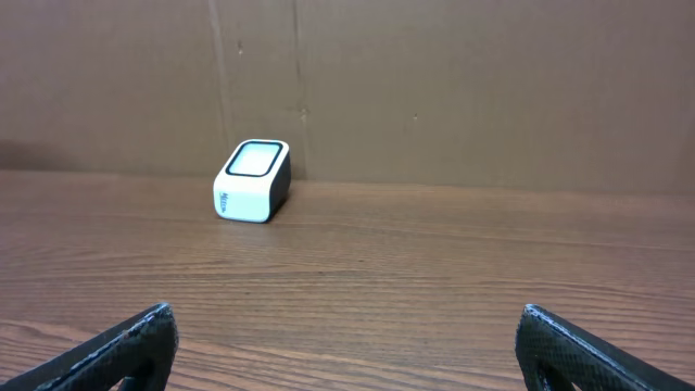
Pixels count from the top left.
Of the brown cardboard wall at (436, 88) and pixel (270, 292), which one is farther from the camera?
brown cardboard wall at (436, 88)
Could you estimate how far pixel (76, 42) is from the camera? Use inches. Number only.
25.0
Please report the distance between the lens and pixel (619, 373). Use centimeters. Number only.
6.1
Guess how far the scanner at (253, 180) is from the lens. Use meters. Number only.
0.505
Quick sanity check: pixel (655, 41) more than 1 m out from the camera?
No.
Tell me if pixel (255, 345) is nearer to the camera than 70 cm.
Yes.
